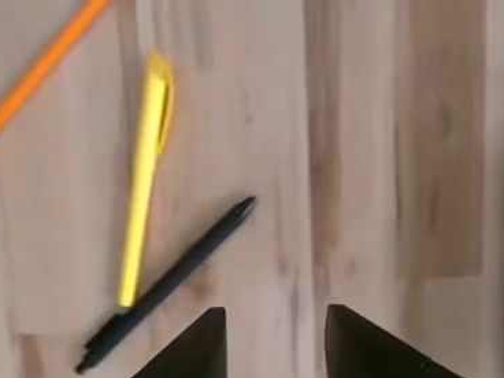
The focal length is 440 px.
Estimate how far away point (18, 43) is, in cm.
24.4
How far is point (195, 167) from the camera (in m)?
0.242
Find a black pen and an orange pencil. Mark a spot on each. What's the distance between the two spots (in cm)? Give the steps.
Black pen: at (169, 285), depth ~ 24.5 cm
Orange pencil: at (19, 95), depth ~ 24.4 cm
Offset across the image ~ 13.4 cm
Depth offset = 24.5 - 24.4 = 0.1 cm
Straight-line distance = sqrt(offset across the image**2 + depth offset**2) = sqrt(13.4**2 + 0.1**2) = 13.4 cm
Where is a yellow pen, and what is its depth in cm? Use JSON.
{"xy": [140, 192], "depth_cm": 23.8}
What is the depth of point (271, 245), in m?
0.242
